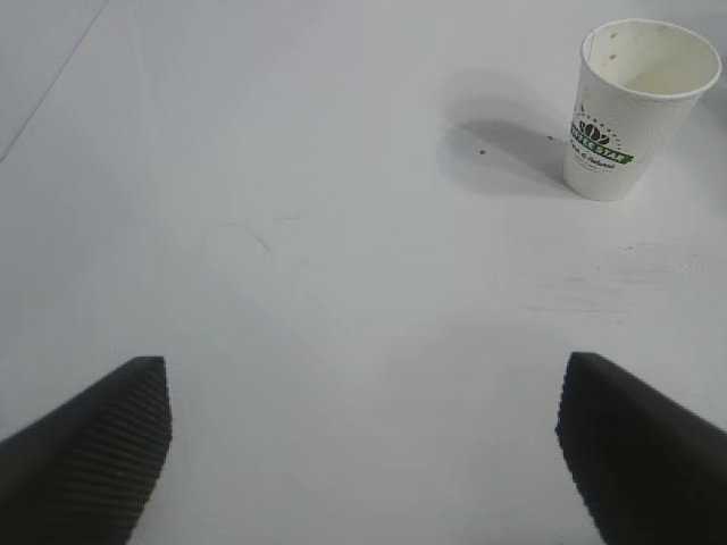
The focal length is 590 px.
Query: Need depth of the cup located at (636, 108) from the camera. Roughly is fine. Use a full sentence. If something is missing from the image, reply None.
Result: The photo places the cup located at (636, 108) at a depth of 38 centimetres.
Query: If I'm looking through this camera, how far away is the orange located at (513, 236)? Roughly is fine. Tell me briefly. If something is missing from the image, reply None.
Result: None
